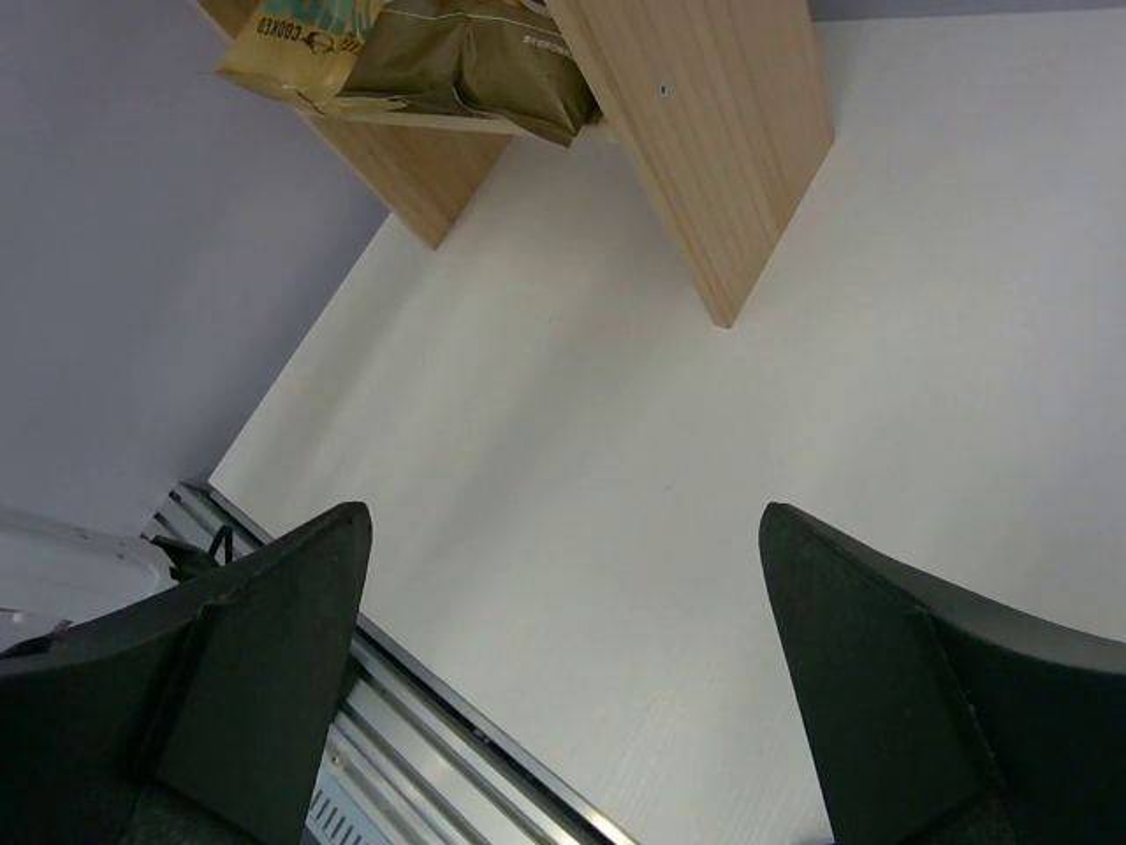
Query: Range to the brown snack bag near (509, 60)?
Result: roughly 39.0 cm
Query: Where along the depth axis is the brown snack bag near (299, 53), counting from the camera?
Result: roughly 51.7 cm
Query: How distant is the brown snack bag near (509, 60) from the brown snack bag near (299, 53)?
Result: roughly 22.5 cm
